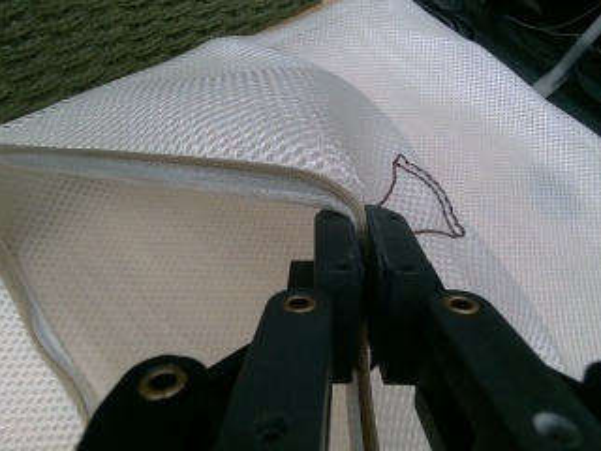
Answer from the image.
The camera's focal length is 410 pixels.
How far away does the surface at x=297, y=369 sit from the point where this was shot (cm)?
5.8
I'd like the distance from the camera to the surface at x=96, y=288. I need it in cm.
21.5
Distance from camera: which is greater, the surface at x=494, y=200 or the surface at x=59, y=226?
surface at x=494, y=200
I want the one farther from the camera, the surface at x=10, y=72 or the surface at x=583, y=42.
surface at x=583, y=42
